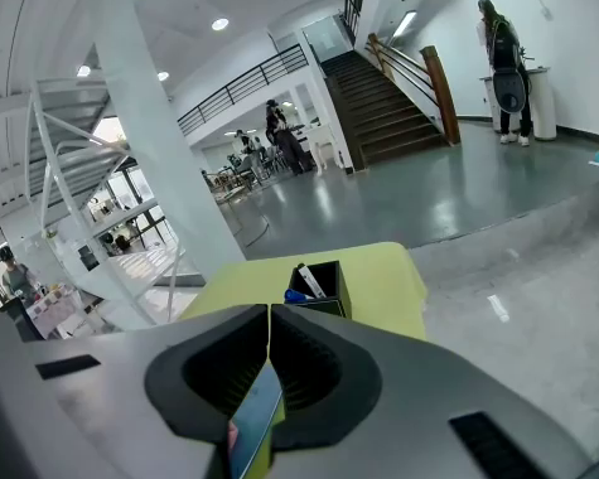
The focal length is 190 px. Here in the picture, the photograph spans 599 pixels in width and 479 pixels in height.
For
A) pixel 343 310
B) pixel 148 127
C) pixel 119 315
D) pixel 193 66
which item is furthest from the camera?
pixel 193 66

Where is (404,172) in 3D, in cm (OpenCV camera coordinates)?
(117.9, -70.7, 193.9)

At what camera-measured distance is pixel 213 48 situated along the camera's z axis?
366.5 cm

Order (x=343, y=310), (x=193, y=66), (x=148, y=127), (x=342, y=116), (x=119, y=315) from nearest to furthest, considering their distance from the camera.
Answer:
(x=343, y=310) < (x=148, y=127) < (x=119, y=315) < (x=342, y=116) < (x=193, y=66)

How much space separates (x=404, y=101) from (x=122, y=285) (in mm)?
4276

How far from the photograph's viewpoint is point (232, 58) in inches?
154.88

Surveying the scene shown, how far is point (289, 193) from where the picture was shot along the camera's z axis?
8.811ft

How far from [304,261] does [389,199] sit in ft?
4.44

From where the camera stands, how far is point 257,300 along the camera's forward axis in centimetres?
48.9

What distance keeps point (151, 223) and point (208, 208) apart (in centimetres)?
357.8

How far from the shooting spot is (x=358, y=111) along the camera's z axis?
9.677 ft

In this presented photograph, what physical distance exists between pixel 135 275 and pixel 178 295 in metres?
0.52

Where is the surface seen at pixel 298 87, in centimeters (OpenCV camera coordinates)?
(9.6, -418.9, 432.3)

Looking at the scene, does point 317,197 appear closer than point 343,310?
No

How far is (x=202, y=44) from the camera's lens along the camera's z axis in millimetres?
3304

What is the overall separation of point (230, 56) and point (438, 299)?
7001mm

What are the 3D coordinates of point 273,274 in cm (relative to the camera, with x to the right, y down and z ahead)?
(-7.7, 10.4, 56.6)

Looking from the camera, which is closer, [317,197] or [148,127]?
[148,127]

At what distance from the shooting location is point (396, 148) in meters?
2.33

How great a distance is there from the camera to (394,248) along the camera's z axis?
47.4 centimetres

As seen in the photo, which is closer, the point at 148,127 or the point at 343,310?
the point at 343,310

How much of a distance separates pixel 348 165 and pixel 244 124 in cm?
418.5

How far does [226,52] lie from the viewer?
12.450 feet
